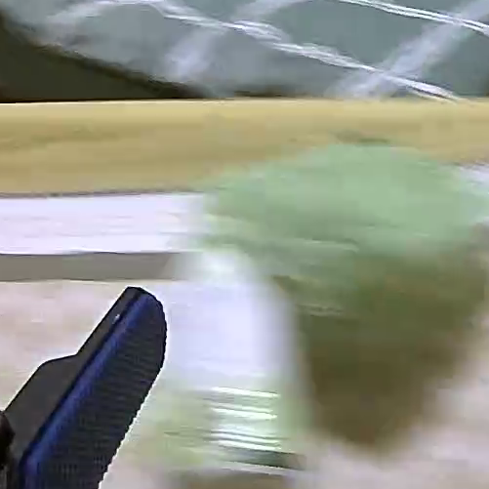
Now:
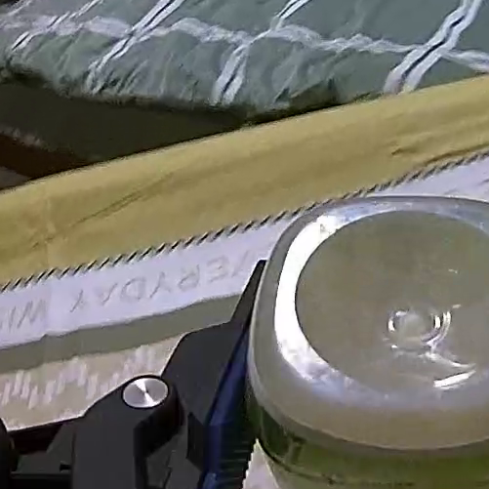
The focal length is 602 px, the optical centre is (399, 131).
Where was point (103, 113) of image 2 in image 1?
[57, 66]
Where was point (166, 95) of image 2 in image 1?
[121, 62]
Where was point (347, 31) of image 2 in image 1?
[316, 41]
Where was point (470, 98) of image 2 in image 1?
[405, 117]
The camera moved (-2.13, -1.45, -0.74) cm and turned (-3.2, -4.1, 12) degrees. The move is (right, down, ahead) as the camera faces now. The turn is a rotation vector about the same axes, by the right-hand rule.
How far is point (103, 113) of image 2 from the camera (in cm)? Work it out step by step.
Same point in image 1: (57, 66)
Lens distortion: too large to triangulate
Depth ≈ 104.9 cm
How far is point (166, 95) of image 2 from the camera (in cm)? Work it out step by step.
Same point in image 1: (121, 62)
Lens distortion: too large to triangulate
Depth ≈ 96.3 cm
